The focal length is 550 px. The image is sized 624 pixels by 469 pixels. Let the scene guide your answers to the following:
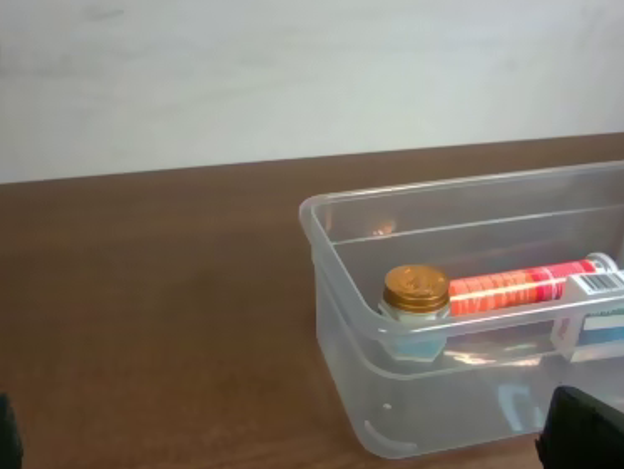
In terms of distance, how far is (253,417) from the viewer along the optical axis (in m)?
0.311

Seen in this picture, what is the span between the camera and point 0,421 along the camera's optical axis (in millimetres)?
88

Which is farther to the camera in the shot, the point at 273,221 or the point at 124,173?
the point at 124,173

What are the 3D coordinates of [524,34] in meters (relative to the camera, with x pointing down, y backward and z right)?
(-0.229, -0.626, 0.242)

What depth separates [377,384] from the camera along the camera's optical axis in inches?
10.16

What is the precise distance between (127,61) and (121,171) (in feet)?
0.403

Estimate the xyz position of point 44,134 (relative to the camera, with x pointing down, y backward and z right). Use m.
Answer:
(-0.105, -0.557, -0.283)

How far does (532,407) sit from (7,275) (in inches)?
15.43

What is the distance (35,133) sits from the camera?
55.4 cm

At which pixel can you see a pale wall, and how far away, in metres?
[251,41], 0.560 metres

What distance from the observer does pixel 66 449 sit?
0.288 meters

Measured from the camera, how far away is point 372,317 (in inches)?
9.36

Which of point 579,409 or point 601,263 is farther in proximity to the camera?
point 601,263

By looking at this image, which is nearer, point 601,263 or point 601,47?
point 601,263

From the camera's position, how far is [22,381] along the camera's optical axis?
33.0 centimetres

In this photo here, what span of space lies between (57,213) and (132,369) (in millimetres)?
246

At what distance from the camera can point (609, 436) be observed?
79 millimetres

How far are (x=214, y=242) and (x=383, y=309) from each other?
18.9 cm
